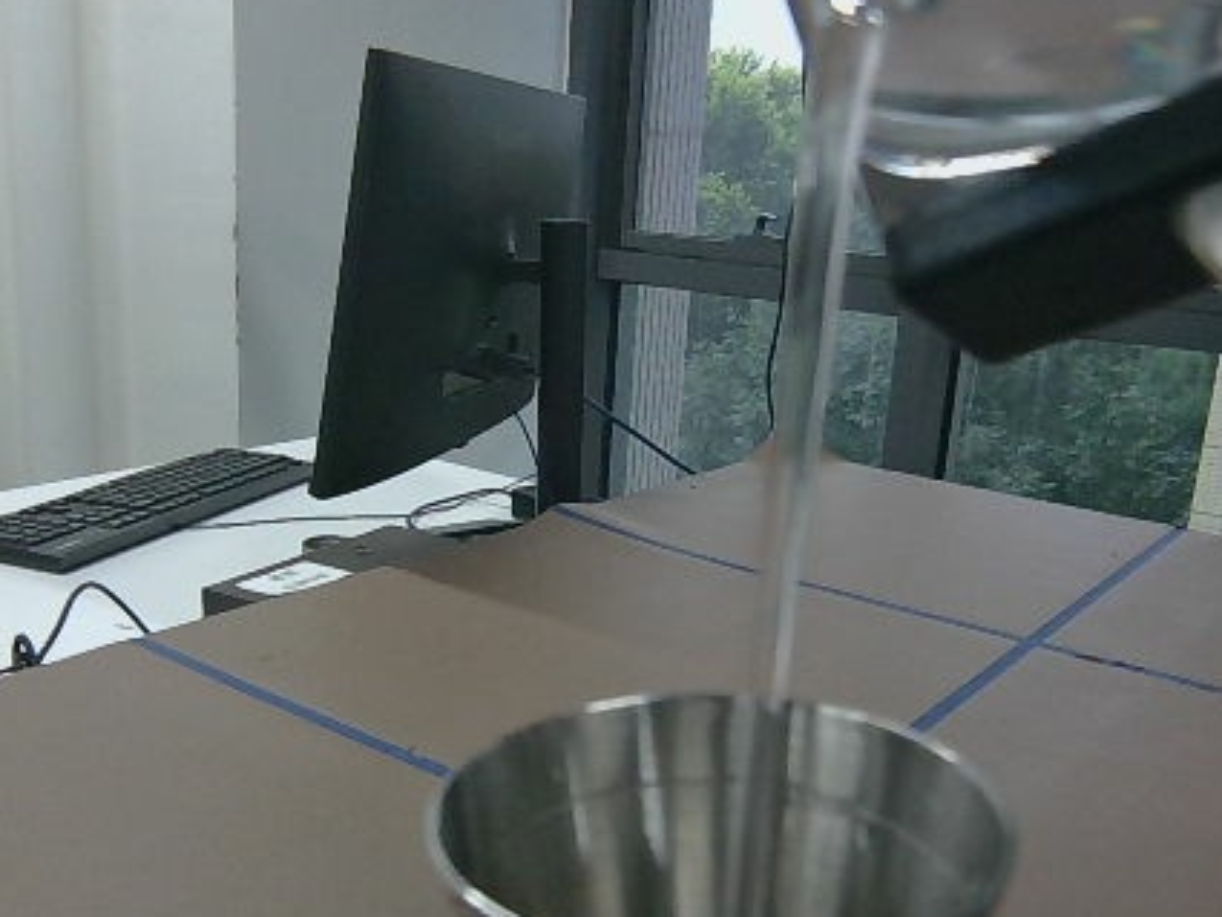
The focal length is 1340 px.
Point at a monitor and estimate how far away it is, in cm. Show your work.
Pixel: (461, 231)
Edges: (444, 451), (493, 78)
Apparent span = sqrt((493 - 444)^2 + (451 - 78)^2) = 376 px
True span ≈ 30.9 cm
Distance from the camera = focal length * true span / apparent span = 1340 * 30.9 / 376 = 110.1 cm
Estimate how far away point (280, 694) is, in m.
0.72
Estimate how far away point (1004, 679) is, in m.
0.81
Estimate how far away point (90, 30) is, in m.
2.39
